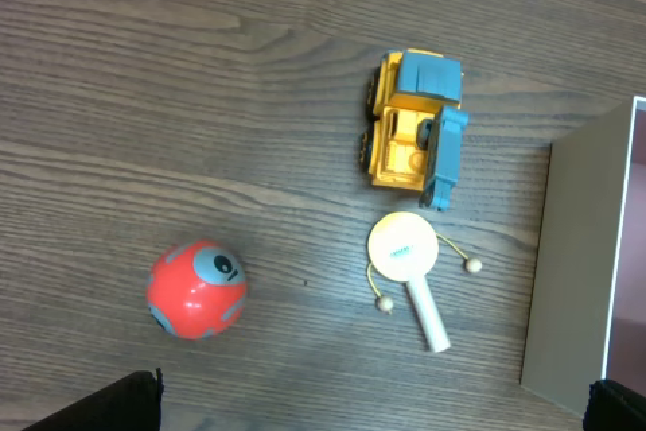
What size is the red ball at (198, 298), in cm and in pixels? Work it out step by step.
Actual span ≈ 5.5 cm
Endpoints: (185, 245), (208, 335)
Span in pixels = √((208 − 185)² + (335 − 245)²) = 93 px
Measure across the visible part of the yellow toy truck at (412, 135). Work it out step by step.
Actual span ≈ 8.5 cm
Endpoints: (403, 187), (428, 52)
Span in pixels = √((428 − 403)² + (187 − 52)²) = 137 px
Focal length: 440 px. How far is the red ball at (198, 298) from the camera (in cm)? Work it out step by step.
Depth = focal length × actual span / span in pixels = 440 × 5.5 / 93 = 26.0 cm
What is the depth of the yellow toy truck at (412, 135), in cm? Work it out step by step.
Depth = focal length × actual span / span in pixels = 440 × 8.5 / 137 = 27.3 cm
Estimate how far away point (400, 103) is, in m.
0.275
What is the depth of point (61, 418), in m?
0.069
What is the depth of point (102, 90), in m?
0.305
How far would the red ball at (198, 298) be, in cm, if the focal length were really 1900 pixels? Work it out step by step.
Depth = focal length × actual span / span in pixels = 1900 × 5.5 / 93 = 112.4 cm
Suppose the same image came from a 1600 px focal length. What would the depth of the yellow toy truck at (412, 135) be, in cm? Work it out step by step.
Depth = focal length × actual span / span in pixels = 1600 × 8.5 / 137 = 99.3 cm
